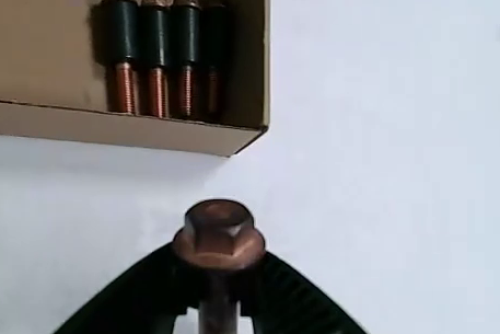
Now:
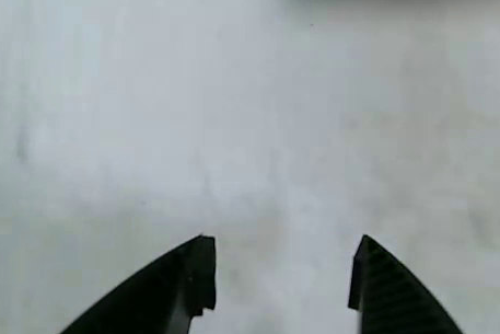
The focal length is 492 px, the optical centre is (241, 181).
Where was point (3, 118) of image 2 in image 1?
out of view
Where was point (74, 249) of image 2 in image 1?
out of view
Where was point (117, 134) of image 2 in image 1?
out of view
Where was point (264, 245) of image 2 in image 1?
out of view
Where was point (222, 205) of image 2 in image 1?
out of view
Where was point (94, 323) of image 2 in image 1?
on the gripper
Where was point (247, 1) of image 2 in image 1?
out of view
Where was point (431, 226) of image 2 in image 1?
out of view
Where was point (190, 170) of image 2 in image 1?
out of view
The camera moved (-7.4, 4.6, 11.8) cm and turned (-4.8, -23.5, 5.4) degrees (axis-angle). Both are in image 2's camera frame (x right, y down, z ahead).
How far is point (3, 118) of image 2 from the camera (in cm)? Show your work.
In image 1: out of view, so can't triangulate
Depth: about 17.5 cm
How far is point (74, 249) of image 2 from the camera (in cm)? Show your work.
In image 1: out of view, so can't triangulate
Depth: about 16.4 cm
